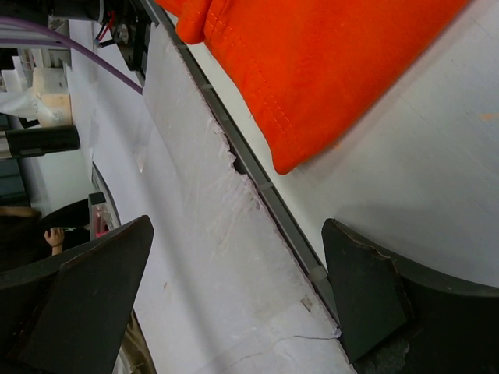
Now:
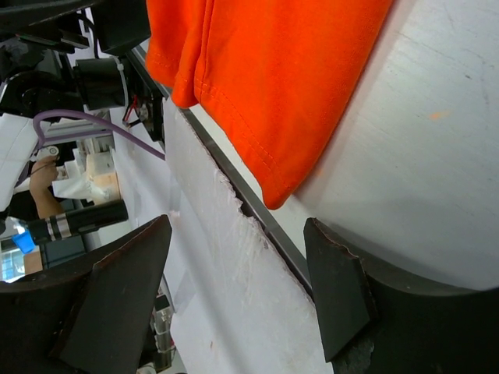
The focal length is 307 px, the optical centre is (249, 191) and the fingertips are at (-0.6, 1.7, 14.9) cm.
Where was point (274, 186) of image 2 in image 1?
[287, 151]
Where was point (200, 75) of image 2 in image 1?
[217, 10]
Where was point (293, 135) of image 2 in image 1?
[321, 102]
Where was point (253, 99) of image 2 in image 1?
[278, 53]
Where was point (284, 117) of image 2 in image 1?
[314, 80]
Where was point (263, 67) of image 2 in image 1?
[299, 20]
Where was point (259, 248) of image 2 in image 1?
[248, 207]
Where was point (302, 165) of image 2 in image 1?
[326, 136]
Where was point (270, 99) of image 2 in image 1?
[301, 57]
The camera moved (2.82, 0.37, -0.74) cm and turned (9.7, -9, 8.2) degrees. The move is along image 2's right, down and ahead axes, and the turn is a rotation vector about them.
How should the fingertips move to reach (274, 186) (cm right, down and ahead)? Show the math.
In image 1: (287, 151)
Lens distortion: small
With the camera's turn undone = (287, 151) rotated by (-9.7, 9, -8.2) degrees = (334, 194)
Shift in x = 334 - 274 = 60 px
Pixels from centre = 334 - 249 = 85 px
Depth = (focal length · move right - pixels from centre · move ahead) / shift = (307 · 2.82 - 85 · (-0.74)) / 60 = (865.74 - (-62.9)) / 60 = 928.64 / 60 = 15.5 cm
Right of the camera = (x - centre x) · depth / focal length = (274 - 249) · 15.5 / 307 = 1.3 cm
Down from the camera = (y - centre y) · depth / focal length = (186 - 191) · 15.5 / 307 = -0.3 cm
Offset = (right, down, depth) - fingertips = (1.3, -0.3, 15.5) - (-0.6, 1.7, 14.9) = (1.9, -2.0, 0.6) cm
Between the fingers? no
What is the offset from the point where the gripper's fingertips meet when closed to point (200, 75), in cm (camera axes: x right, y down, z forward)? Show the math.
In image 1: (217, 10)
Lens distortion: small
With the camera's turn undone = (217, 10) rotated by (-9.7, 9, -8.2) degrees = (246, 78)
Shift in x = 246 - 200 = 46 px
Pixels from centre = 246 - 249 = -3 px
Depth = (focal length · move right - pixels from centre · move ahead) / shift = (307 · 2.82 - (-3) · (-0.74)) / 46 = (865.74 - 2.22) / 46 = 863.52 / 46 = 18.8 cm
Right of the camera = (x - centre x) · depth / focal length = (200 - 249) · 18.8 / 307 = -3.0 cm
Down from the camera = (y - centre y) · depth / focal length = (75 - 191) · 18.8 / 307 = -7.1 cm
Offset = (right, down, depth) - fingertips = (-3.0, -7.1, 18.8) - (-0.6, 1.7, 14.9) = (-2.4, -8.8, 3.9) cm
Between the fingers? no
